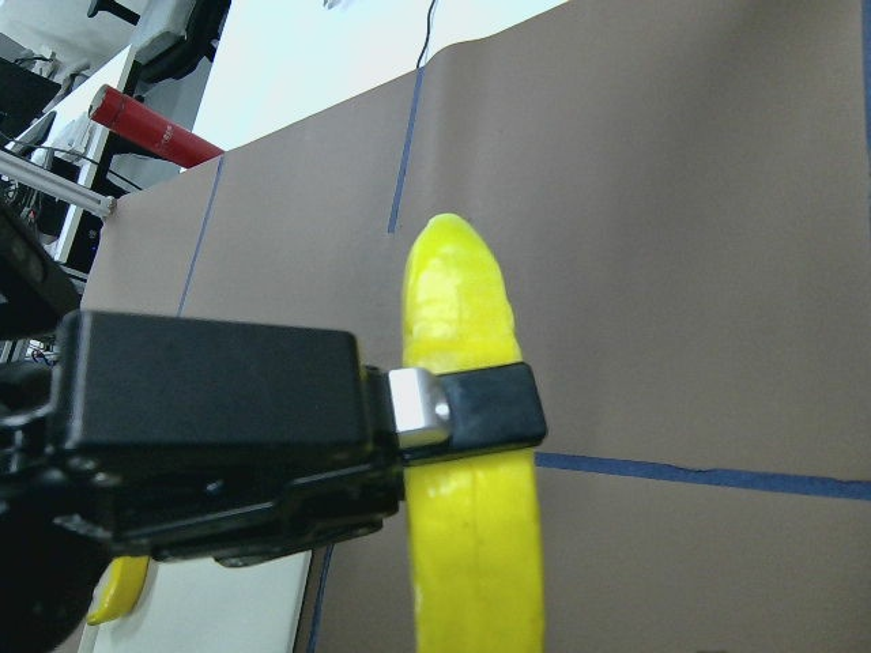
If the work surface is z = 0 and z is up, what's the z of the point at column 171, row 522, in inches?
Approximately 12.1 inches
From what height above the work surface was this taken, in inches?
Approximately 15.0 inches
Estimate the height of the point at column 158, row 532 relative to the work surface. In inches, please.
Approximately 12.2 inches
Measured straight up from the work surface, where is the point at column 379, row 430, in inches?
Approximately 11.3 inches
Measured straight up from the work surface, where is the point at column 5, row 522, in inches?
Approximately 13.1 inches
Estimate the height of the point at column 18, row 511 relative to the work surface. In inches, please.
Approximately 13.1 inches
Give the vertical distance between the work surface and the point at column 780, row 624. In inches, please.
Approximately 0.0 inches
